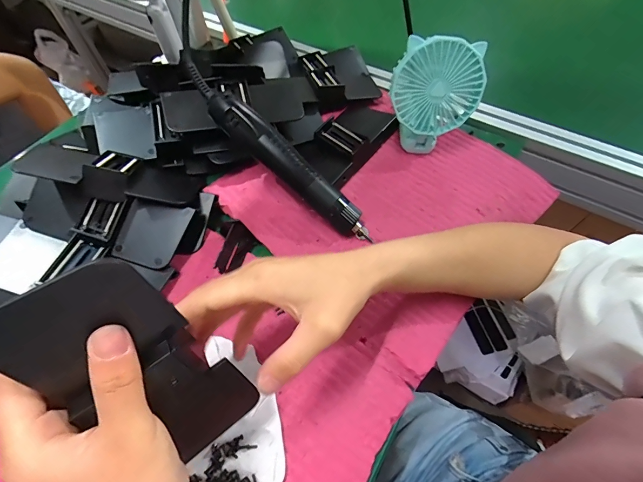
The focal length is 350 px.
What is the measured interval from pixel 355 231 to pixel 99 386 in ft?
0.902

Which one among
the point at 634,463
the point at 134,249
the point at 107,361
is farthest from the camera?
the point at 134,249

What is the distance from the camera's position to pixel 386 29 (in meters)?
1.207

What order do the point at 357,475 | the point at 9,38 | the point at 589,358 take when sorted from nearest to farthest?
1. the point at 589,358
2. the point at 357,475
3. the point at 9,38

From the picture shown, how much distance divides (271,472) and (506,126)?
495mm

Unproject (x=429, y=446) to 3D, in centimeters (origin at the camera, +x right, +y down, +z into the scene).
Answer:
(14.4, 27.5, 46.8)

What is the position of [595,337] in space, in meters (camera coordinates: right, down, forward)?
(0.192, 0.068, 0.244)

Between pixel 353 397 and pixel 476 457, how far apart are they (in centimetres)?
21.0

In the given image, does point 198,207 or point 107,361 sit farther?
point 198,207

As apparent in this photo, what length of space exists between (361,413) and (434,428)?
0.850 ft

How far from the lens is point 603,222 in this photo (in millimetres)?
492

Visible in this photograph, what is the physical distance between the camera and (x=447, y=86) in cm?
37.9

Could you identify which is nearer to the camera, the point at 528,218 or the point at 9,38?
the point at 528,218

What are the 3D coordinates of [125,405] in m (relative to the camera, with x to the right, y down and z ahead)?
(-0.092, 0.077, 0.164)

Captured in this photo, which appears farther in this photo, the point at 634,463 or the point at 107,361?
the point at 634,463

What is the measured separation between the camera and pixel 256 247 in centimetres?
39.2

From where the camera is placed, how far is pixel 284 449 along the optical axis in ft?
0.930

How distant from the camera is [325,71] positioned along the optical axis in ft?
1.674

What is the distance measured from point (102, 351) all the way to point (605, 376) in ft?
1.039

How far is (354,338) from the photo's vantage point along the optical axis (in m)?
0.330

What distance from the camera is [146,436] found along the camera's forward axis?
0.556 feet

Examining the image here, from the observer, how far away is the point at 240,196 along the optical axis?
42.7 cm

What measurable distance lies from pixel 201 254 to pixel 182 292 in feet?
0.149
